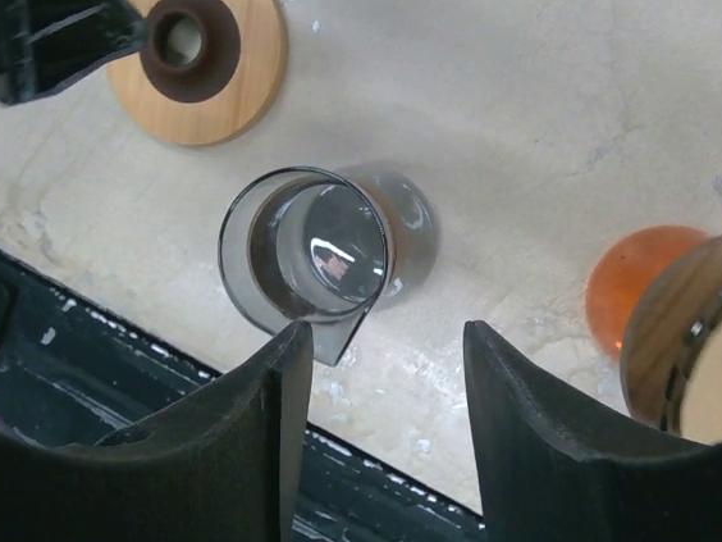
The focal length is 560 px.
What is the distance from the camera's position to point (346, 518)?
0.372 meters

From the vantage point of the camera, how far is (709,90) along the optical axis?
0.299 metres

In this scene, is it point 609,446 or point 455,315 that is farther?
point 455,315

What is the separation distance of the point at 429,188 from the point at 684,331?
7.24 inches

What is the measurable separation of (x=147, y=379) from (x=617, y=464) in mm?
391

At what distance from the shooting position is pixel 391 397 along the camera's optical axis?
0.360m

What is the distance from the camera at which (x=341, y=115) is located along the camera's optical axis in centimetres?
34.7

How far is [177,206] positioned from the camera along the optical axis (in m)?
0.378

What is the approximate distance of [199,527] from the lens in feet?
0.210

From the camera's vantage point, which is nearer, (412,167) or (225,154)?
(412,167)

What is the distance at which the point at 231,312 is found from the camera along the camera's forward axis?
0.378 metres

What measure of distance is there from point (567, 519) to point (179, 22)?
0.372 metres

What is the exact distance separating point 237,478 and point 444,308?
10.90 inches

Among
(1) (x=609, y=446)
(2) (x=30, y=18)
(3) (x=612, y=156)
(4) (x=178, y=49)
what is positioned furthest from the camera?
(4) (x=178, y=49)

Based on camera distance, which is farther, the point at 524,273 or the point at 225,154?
the point at 225,154

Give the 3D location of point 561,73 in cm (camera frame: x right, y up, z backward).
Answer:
(11.6, 11.4, -31.6)

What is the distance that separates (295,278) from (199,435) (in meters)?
0.172

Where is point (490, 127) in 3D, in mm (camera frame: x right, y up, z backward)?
(78, 85, -328)

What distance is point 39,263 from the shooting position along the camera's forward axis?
40.6 cm

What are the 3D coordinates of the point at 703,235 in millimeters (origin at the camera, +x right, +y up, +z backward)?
(190, 20, -296)

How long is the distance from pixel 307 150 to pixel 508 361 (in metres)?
0.271

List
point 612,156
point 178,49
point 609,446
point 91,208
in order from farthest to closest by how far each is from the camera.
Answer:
point 91,208 → point 178,49 → point 612,156 → point 609,446

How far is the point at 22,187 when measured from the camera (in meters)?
0.403
